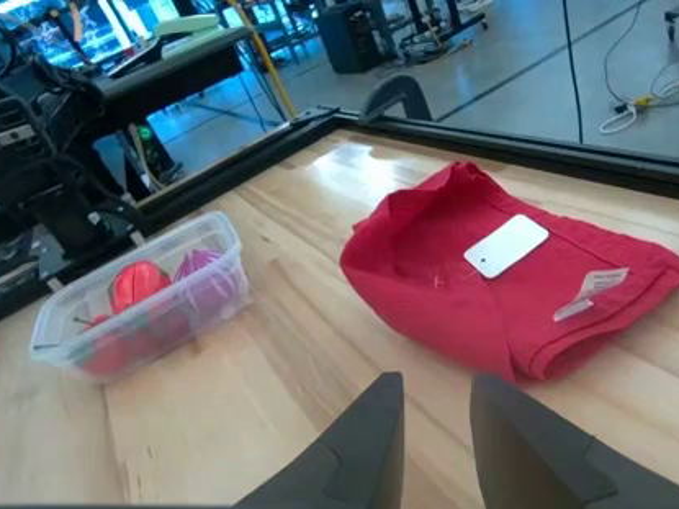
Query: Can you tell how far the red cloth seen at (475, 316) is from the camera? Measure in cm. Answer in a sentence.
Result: In camera coordinates, the red cloth seen at (475, 316) has a depth of 29.1 centimetres.
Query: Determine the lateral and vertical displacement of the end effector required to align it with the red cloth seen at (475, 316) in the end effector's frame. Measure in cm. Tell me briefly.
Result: The gripper should go 3.5 centimetres right and 5.6 centimetres down.
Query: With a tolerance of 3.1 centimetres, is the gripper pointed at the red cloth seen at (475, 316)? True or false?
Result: false
